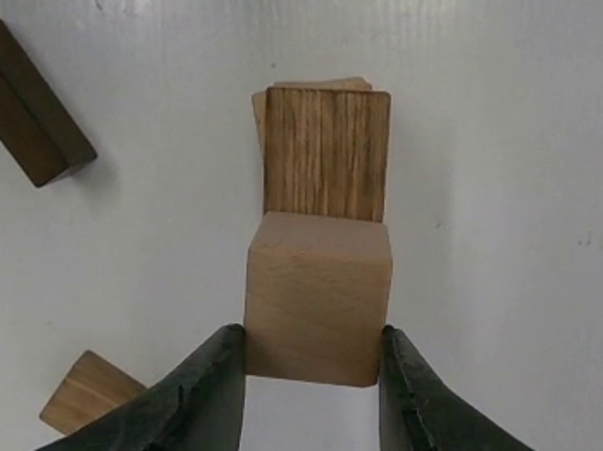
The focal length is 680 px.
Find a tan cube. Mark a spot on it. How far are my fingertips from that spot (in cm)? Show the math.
Where the fingertips would meet: pixel (311, 342), depth ≈ 14.9 cm
Tan cube: pixel (319, 269), depth ≈ 13.9 cm
Ahead = object depth - fingertip depth = 13.9 - 14.9 = -1.0 cm
Right of the fingertips ≈ 0.2 cm
Down from the fingertips ≈ -1.6 cm
Straight-line distance = √(ahead² + right² + down²) = √((-1.0)² + 0.2² + (-1.6)²) = 1.9 cm
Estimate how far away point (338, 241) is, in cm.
14.5
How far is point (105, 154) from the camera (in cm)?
25.3
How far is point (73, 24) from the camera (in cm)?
24.0
